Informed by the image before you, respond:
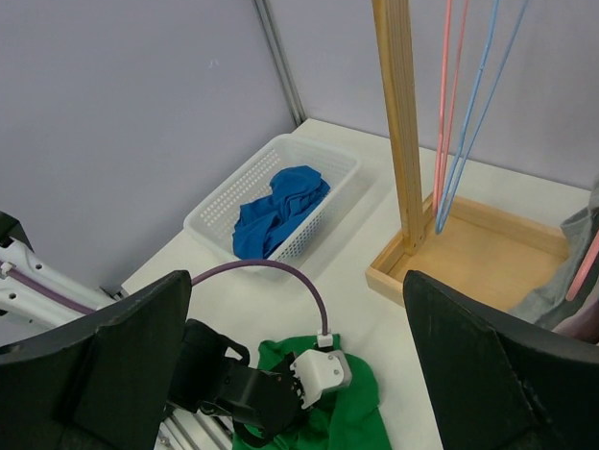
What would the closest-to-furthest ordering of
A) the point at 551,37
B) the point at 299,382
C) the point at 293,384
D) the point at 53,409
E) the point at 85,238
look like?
the point at 53,409 → the point at 293,384 → the point at 299,382 → the point at 551,37 → the point at 85,238

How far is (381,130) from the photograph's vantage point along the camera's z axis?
0.975m

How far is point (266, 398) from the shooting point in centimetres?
37.8

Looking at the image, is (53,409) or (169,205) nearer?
(53,409)

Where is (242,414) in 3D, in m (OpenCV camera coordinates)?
(-0.058, 0.194, 0.382)

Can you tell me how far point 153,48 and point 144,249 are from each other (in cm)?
47.5

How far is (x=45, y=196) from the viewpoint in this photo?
75.0 centimetres

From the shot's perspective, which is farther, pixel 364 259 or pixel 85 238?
pixel 85 238

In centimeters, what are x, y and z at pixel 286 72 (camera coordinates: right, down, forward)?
(-3.6, -42.4, 104.9)

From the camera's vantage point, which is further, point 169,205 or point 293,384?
point 169,205

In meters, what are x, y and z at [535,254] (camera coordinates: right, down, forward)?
(0.408, 0.051, 0.642)

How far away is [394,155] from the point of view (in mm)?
542

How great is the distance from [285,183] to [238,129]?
27.6cm

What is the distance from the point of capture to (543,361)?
6.4 centimetres

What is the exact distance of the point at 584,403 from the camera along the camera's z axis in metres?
0.055

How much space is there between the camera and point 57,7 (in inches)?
25.65

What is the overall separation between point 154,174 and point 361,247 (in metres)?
0.522

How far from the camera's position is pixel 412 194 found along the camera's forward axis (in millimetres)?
611

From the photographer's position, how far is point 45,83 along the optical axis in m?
0.680

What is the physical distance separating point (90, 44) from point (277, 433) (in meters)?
0.743

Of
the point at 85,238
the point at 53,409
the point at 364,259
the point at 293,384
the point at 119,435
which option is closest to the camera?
the point at 53,409

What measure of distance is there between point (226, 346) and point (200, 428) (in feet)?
0.888

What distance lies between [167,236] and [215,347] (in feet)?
2.096
